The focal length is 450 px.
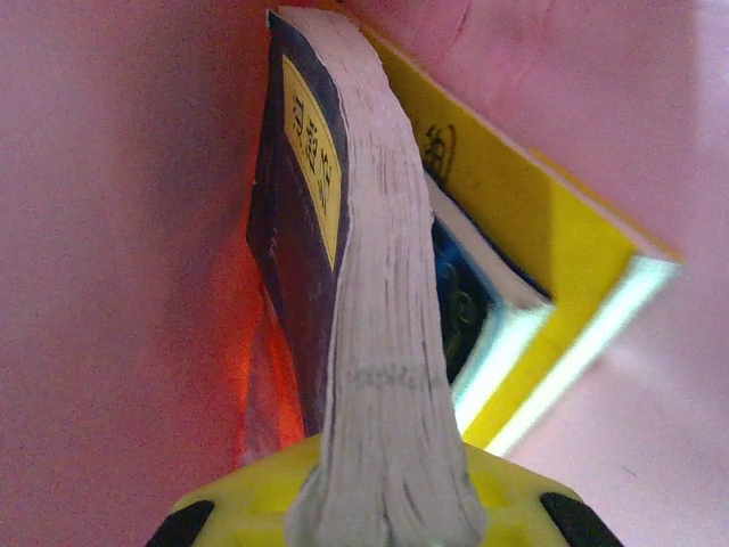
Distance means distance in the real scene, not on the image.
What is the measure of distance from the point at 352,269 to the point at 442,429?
29mm

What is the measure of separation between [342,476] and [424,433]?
13mm

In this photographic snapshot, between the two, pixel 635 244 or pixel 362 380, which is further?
pixel 635 244

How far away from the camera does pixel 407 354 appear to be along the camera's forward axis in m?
0.07

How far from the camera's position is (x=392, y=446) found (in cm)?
6.3

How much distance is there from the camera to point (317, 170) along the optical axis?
0.12 meters

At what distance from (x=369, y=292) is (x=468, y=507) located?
35 millimetres

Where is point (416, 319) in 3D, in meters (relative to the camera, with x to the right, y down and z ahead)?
(0.008, 0.007, 0.073)

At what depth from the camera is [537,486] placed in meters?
0.07

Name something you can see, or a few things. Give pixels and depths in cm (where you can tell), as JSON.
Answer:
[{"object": "yellow book", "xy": [547, 228]}, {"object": "thick dark book", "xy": [370, 285], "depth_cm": 7.5}]

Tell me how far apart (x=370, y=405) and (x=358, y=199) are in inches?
1.48

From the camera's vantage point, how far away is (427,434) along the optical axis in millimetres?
65

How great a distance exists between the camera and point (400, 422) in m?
0.07

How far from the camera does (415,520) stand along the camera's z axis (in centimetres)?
5.8

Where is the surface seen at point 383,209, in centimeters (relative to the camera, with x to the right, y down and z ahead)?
(0.3, -1.2, 8.3)

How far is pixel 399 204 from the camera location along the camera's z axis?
8.5cm

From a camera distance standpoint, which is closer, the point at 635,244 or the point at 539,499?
the point at 539,499

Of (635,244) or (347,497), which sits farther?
(635,244)
